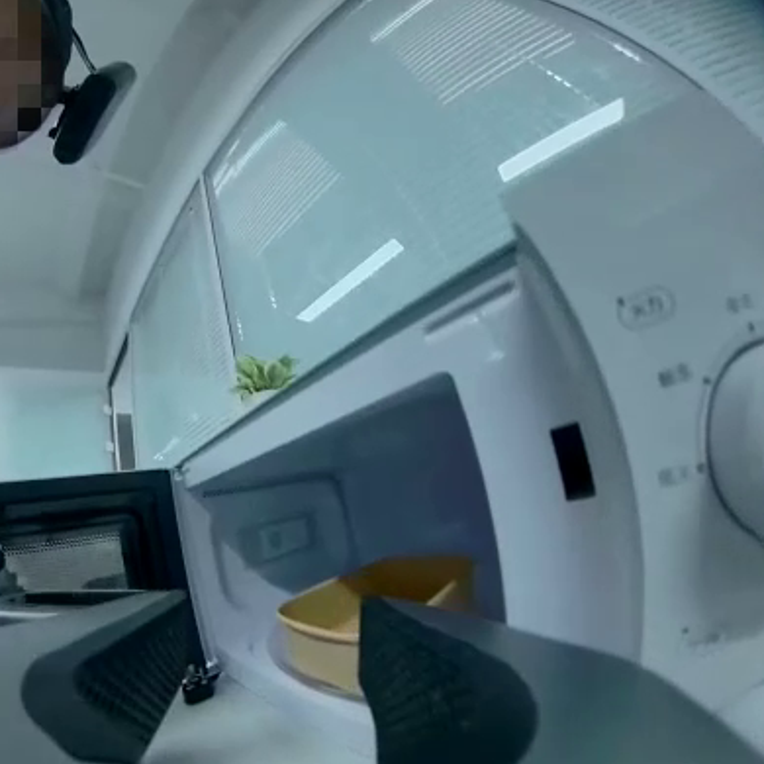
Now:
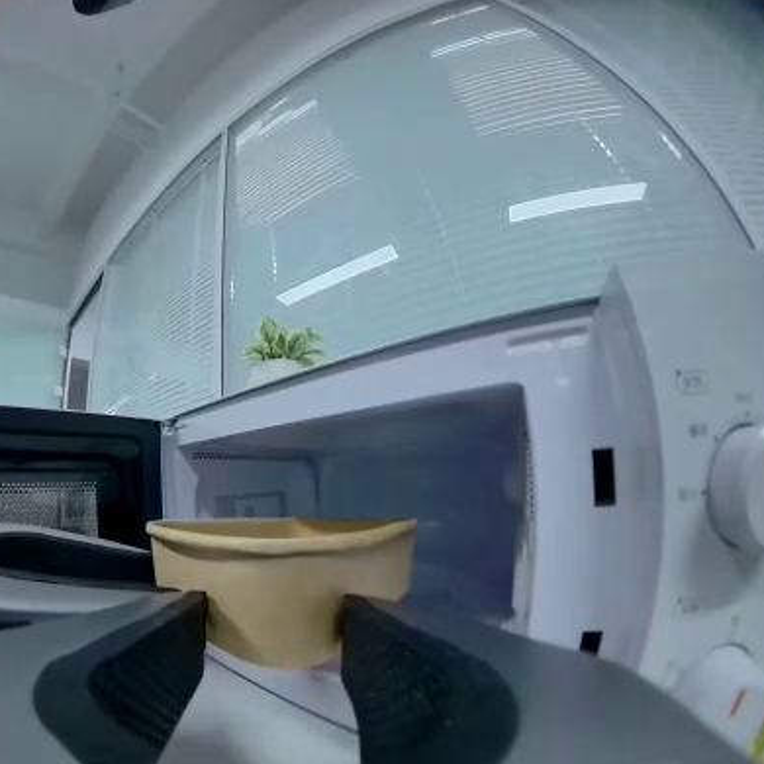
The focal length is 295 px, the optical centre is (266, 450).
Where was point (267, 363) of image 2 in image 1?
[253, 396]
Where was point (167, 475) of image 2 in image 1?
[182, 517]
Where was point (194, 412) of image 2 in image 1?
[195, 455]
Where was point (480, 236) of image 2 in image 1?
[456, 207]
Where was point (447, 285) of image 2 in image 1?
[435, 267]
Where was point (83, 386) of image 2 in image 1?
[129, 439]
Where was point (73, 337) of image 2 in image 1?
[114, 395]
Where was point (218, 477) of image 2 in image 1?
[238, 509]
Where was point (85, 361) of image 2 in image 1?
[127, 415]
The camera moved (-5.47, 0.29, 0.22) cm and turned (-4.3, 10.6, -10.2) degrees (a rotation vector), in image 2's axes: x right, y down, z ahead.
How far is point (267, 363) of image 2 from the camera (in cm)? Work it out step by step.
In image 1: (253, 396)
Lens distortion: small
Without the rotation = (253, 396) rotated by (4.3, -10.6, 10.2) degrees = (209, 365)
Disparity in x = 209 - 267 = -58 px
Pixels from centre = 209 - 266 = -57 px
Depth = (focal length * move right - pixels from centre * move ahead) / disparity = (295 * (-5.47) - (-57) * 0.22) / (-58) = (-1613.65 - (-12.54)) / (-58) = -1601.11 / (-58) = 27.6 cm
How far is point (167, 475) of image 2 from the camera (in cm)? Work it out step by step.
In image 1: (182, 517)
Lens distortion: small
Without the rotation = (182, 517) rotated by (4.3, -10.6, 10.2) degrees = (111, 476)
Disparity in x = 111 - 167 = -56 px
Pixels from centre = 111 - 266 = -155 px
Depth = (focal length * move right - pixels from centre * move ahead) / disparity = (295 * (-5.47) - (-155) * 0.22) / (-56) = (-1613.65 - (-34.1)) / (-56) = -1579.55 / (-56) = 28.2 cm
